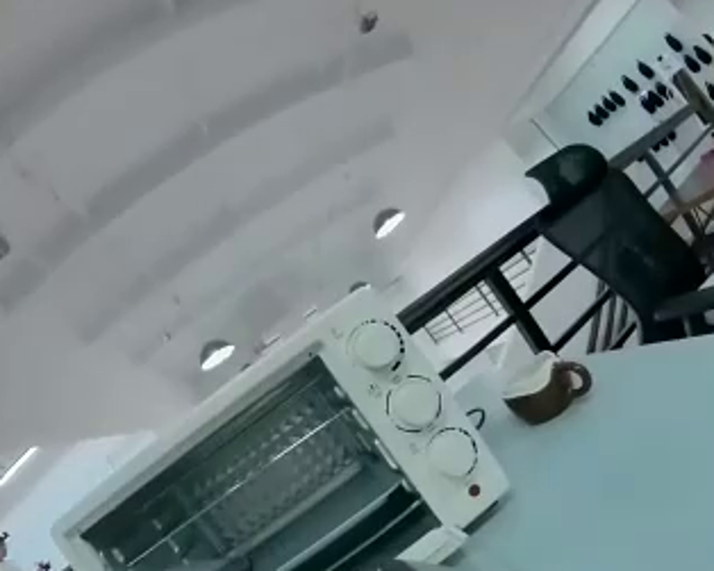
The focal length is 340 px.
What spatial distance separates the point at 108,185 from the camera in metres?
2.814

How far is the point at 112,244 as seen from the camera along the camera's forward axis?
10.669 ft

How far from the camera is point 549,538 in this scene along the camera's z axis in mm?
222

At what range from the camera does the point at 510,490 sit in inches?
12.81

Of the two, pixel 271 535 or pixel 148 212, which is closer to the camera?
pixel 271 535

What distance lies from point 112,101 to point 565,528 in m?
3.370

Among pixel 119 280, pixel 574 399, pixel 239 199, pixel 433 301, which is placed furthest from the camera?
pixel 239 199

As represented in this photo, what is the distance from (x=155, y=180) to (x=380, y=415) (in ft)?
12.287

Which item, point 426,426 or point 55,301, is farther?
point 55,301

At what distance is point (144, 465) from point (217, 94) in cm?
357.5

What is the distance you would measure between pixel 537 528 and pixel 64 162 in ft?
11.450

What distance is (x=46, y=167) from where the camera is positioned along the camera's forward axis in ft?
7.171

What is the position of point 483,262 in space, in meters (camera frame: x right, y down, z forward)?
(0.414, -0.085, 1.153)

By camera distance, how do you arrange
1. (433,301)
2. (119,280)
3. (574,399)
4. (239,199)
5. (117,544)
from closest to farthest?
(117,544)
(574,399)
(433,301)
(119,280)
(239,199)

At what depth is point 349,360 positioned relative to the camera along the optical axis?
313 mm

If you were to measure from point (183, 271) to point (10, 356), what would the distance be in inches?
91.48

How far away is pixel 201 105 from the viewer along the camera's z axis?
301.0 centimetres

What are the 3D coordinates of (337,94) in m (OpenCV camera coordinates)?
(-0.182, -2.249, 4.050)

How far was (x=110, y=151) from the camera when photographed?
2608 mm

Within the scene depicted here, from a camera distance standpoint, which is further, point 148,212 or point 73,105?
point 148,212

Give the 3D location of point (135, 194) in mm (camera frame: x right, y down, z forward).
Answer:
(-2138, -1022, 3124)

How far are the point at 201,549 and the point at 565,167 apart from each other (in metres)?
1.493

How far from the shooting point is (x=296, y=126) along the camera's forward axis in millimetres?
4028
